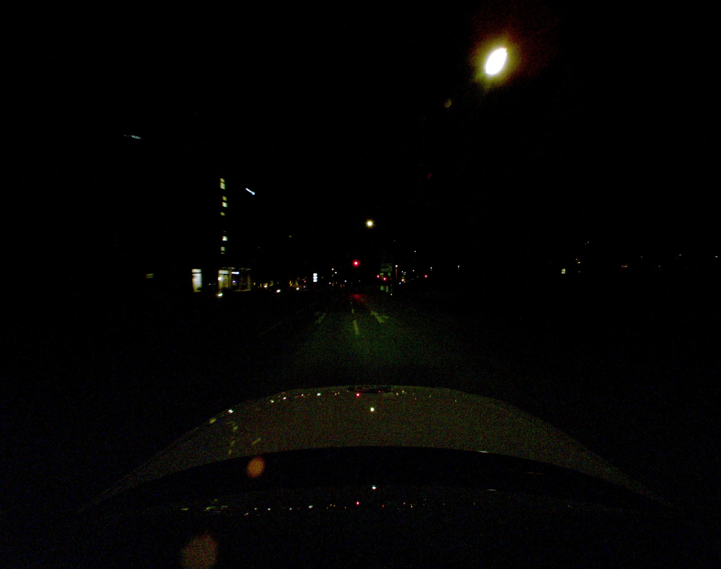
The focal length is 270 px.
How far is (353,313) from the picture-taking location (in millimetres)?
13348

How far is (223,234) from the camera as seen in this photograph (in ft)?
55.9

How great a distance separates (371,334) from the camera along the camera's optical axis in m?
8.04

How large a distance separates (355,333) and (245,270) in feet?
164

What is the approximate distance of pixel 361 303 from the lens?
67.6 ft

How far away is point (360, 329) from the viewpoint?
349 inches

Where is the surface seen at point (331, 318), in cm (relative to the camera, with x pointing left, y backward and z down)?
(145, -1159, 152)

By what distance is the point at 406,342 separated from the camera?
687 centimetres

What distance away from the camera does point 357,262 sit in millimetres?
57970

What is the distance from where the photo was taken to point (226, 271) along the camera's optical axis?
46.6 meters

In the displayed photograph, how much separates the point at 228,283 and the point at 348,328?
1730 inches

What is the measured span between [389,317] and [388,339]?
460cm

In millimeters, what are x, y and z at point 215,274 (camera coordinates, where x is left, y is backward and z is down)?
(24058, -43157, -1406)

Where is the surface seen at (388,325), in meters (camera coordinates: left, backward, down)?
(-0.81, -9.60, 1.50)

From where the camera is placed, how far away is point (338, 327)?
9459mm
